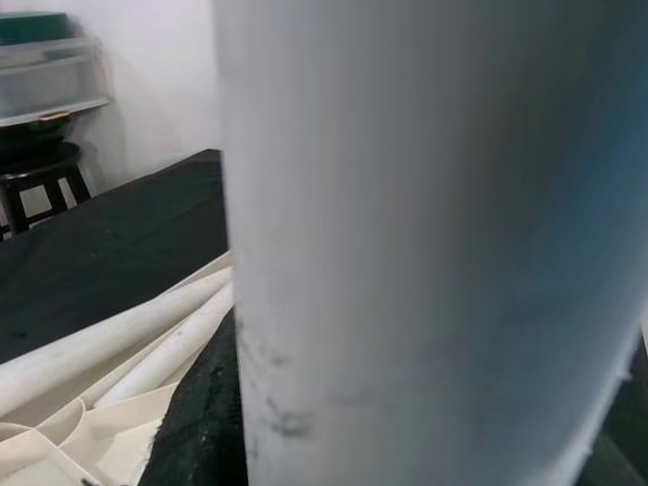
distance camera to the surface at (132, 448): 14 in.
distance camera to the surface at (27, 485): 12 in.
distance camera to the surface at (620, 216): 2 in.
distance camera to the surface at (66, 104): 39 in.
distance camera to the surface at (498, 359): 2 in.
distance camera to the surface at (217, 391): 3 in.
